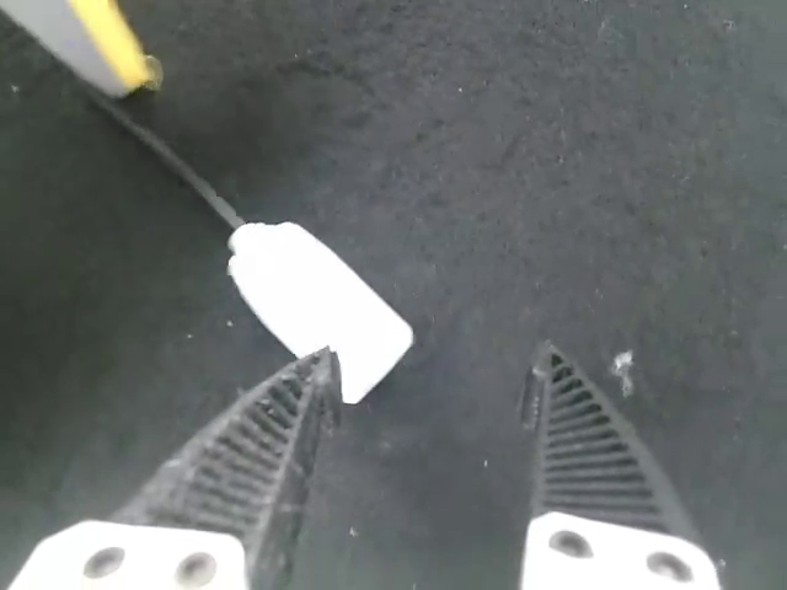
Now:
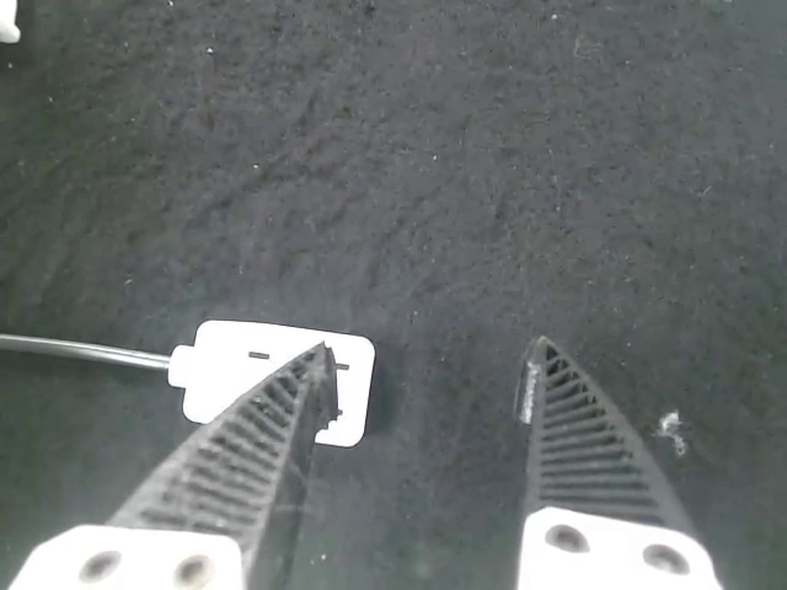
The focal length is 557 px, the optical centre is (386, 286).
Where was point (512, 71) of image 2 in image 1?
[541, 35]
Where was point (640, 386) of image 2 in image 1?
[600, 328]
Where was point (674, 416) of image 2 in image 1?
[628, 356]
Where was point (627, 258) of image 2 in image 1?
[610, 218]
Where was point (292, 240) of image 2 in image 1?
[316, 128]
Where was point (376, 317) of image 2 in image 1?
[381, 216]
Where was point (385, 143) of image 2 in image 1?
[418, 65]
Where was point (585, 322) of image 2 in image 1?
[565, 264]
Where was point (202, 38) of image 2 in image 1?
out of view
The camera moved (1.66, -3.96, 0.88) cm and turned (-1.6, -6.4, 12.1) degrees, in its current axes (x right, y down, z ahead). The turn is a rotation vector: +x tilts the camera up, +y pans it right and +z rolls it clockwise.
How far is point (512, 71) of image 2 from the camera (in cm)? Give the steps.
In image 1: (541, 35)
Lens distortion: small
Without the rotation = (541, 35) rotated by (1.6, 6.4, -12.1) degrees = (551, -28)
Parallax in y = -28 − 71 = -99 px
Pixels from centre = -28 − 286 = -314 px
Depth = (focal length × move down − pixels from centre × move ahead) ÷ parallax = (557 × (-3.96) − (-314) × 0.88) ÷ (-99) = (-2205.72 − (-276.32)) ÷ (-99) = -1929.4 ÷ (-99) = 19.5 cm
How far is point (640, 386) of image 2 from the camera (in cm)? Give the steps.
In image 1: (600, 328)
Lens distortion: small
Without the rotation = (600, 328) rotated by (1.6, 6.4, -12.1) degrees = (677, 259)
Parallax in y = 259 − 386 = -127 px
Pixels from centre = 259 − 286 = -27 px
Depth = (focal length × move down − pixels from centre × move ahead) ÷ parallax = (557 × (-3.96) − (-27) × 0.88) ÷ (-127) = (-2205.72 − (-23.76)) ÷ (-127) = -2181.96 ÷ (-127) = 17.2 cm
